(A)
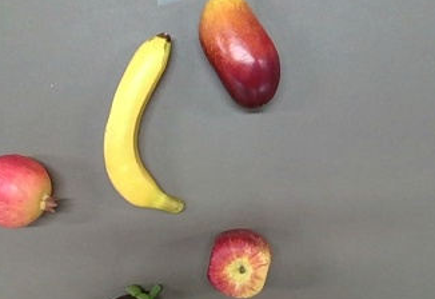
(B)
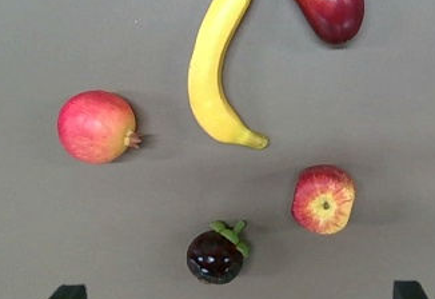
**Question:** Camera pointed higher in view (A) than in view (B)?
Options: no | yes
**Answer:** yes

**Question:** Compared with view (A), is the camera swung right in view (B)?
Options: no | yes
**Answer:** no

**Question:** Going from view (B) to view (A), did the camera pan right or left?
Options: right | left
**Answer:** right

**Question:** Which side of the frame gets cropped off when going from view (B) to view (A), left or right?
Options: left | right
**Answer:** left

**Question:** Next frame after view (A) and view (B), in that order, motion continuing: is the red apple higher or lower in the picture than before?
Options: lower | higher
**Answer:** higher

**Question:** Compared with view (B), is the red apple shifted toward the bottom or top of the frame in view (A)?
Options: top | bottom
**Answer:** bottom

